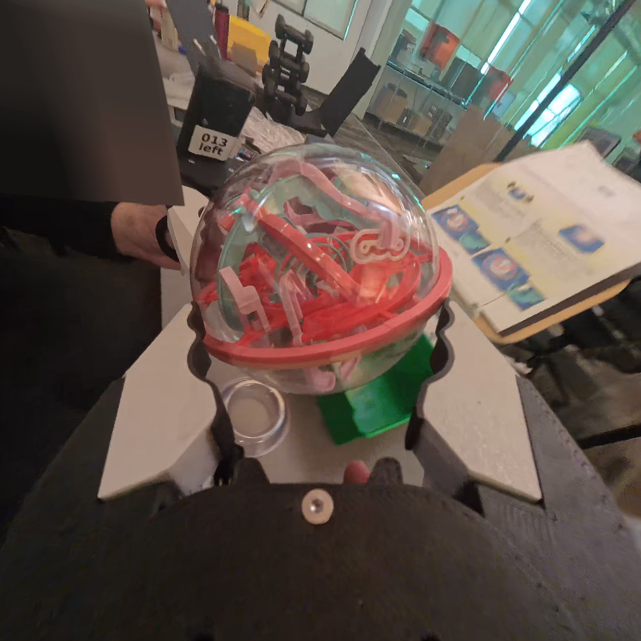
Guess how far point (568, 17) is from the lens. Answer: roughly 3.824 m
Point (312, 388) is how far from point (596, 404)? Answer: roughly 2.985 m
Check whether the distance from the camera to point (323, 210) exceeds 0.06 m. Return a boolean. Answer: true
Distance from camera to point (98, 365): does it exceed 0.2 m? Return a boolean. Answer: true
